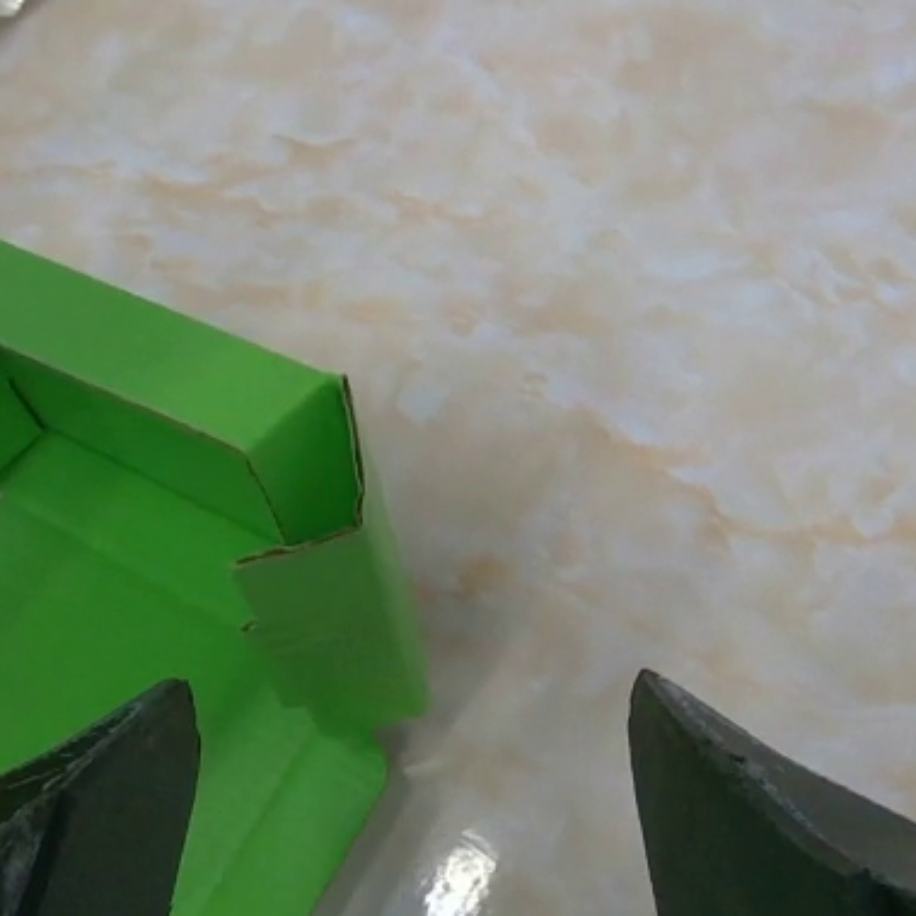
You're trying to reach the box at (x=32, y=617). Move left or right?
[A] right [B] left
[B] left
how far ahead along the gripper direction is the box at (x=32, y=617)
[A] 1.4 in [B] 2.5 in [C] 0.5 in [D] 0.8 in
[B] 2.5 in
